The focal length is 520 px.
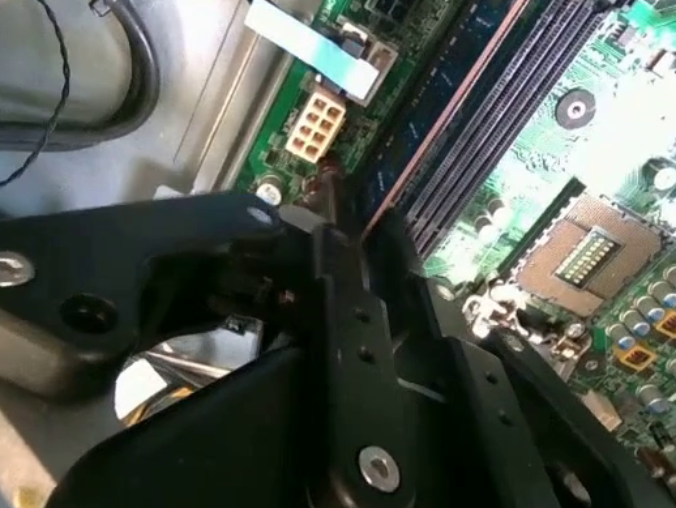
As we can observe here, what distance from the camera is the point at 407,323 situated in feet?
0.381

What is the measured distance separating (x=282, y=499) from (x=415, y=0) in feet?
0.394

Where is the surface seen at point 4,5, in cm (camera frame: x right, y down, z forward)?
(-9.8, -7.3, 14.8)

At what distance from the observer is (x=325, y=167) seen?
0.493ft

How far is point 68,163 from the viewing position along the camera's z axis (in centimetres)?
17.2

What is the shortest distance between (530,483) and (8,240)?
0.080 meters

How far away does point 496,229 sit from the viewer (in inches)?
6.77

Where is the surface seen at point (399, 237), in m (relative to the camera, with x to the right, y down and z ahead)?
(0.017, -0.005, 0.139)

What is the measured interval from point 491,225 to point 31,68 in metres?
0.154

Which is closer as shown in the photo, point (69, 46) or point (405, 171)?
point (405, 171)

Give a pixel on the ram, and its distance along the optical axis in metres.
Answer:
[478, 47], 0.115 metres

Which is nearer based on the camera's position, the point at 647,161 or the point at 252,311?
the point at 252,311

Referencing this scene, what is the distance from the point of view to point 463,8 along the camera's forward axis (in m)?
0.131

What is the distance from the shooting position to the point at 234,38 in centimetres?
15.4

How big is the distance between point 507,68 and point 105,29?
119 mm

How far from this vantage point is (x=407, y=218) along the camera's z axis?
0.163m

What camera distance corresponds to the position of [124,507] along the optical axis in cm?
5.4

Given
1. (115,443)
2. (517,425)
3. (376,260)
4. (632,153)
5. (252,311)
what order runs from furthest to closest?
1. (632,153)
2. (376,260)
3. (252,311)
4. (517,425)
5. (115,443)
